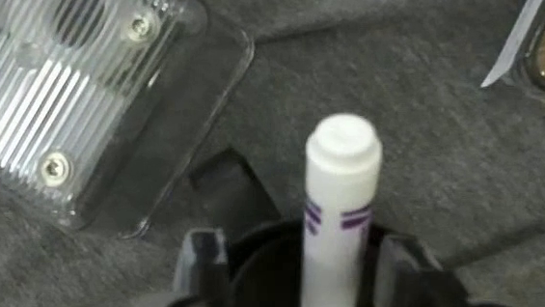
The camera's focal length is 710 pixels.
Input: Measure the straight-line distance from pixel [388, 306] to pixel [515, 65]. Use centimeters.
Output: 11.5 centimeters.
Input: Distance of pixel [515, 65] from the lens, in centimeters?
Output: 24.9 centimeters.
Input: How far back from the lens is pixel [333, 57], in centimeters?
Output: 29.3 centimeters.
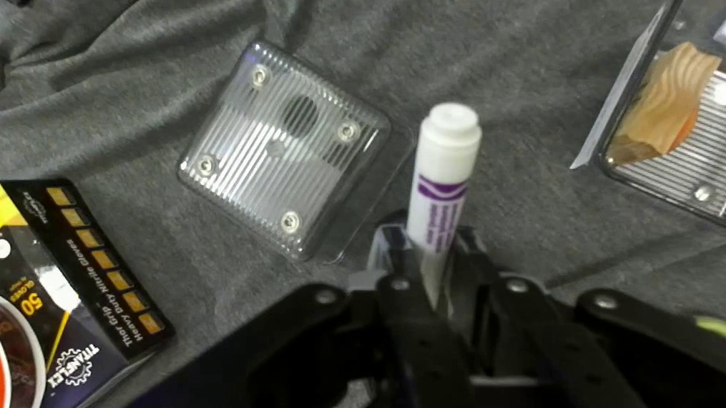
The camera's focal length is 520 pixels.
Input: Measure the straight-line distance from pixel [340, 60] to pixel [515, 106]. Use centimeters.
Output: 11.0 centimeters.
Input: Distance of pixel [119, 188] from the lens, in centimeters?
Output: 34.8 centimeters.
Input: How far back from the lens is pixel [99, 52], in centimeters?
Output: 33.6 centimeters.
